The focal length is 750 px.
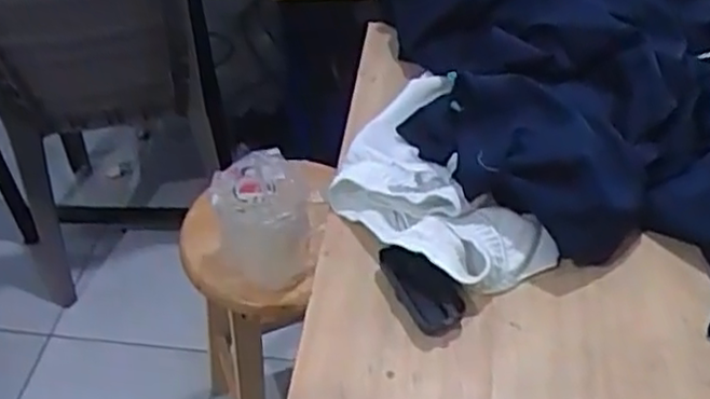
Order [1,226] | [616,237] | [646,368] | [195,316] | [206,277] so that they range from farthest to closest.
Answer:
1. [1,226]
2. [195,316]
3. [206,277]
4. [616,237]
5. [646,368]

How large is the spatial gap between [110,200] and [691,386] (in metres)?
1.949

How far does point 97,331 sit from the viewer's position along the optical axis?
182.4 centimetres

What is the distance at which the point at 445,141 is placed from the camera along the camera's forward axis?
34.37 inches

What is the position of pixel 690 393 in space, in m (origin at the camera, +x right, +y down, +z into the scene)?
(0.307, 0.177, 0.688)

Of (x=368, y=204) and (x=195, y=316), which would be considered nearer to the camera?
(x=368, y=204)

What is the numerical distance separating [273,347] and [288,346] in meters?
0.039

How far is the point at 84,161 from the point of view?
2.218m

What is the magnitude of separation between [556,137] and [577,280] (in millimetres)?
155

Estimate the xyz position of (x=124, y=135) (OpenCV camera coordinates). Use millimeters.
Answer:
(-786, -219, 2566)

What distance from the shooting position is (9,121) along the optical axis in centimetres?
165.6

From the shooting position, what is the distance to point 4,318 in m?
1.868

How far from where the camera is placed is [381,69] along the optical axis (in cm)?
114.1

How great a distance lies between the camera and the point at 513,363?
70.6 cm

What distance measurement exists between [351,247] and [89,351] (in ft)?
3.915

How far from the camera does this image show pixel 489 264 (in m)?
0.748

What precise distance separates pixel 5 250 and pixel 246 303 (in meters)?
1.309

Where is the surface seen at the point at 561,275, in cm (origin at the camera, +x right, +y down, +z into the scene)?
(21.8, 8.0, 79.4)

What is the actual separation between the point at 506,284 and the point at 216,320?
916 mm

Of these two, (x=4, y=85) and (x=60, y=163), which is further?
(x=60, y=163)

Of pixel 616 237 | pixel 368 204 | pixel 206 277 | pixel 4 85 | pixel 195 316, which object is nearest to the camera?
pixel 616 237

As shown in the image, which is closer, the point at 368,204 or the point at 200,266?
the point at 368,204

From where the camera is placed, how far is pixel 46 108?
1.496 metres
